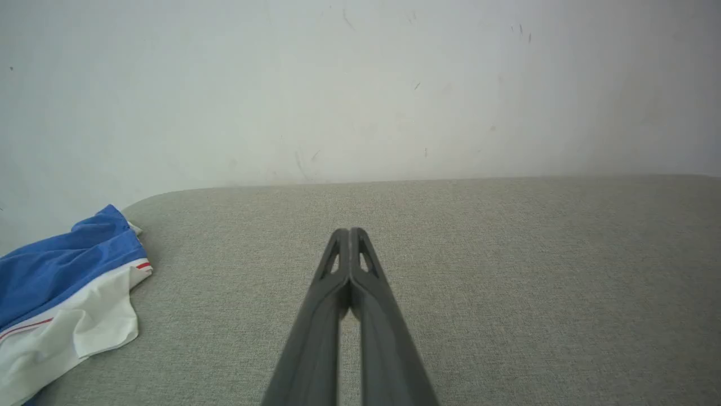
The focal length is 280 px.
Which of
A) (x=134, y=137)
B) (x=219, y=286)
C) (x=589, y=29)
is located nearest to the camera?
(x=219, y=286)

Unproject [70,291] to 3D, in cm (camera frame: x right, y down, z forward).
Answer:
(-27.4, 9.2, 25.3)

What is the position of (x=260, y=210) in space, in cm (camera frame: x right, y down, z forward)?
(-13.7, 2.1, 39.1)

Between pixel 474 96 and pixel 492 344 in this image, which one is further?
pixel 474 96

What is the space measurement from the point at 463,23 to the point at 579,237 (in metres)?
0.35

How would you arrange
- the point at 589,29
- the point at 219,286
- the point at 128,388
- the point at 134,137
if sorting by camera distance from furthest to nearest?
the point at 134,137, the point at 589,29, the point at 219,286, the point at 128,388

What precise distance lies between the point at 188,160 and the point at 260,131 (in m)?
0.18

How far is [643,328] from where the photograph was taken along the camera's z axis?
8.37 inches

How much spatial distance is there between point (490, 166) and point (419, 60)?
0.867 feet

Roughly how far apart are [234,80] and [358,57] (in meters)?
0.22

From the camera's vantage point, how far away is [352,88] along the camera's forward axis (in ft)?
1.63

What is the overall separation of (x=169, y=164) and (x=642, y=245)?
0.78m

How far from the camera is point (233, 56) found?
0.47 metres

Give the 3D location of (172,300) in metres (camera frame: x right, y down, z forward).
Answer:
(-0.178, 0.101, 0.263)

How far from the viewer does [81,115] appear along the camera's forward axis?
527mm

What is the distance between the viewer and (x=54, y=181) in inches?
24.23

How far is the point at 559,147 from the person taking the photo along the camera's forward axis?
54.9 centimetres

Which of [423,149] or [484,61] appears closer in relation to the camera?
[484,61]

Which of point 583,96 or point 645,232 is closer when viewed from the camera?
point 645,232

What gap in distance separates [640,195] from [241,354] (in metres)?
0.54

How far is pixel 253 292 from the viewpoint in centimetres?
26.3

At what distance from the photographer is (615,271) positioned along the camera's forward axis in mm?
260

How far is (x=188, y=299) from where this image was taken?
262 mm
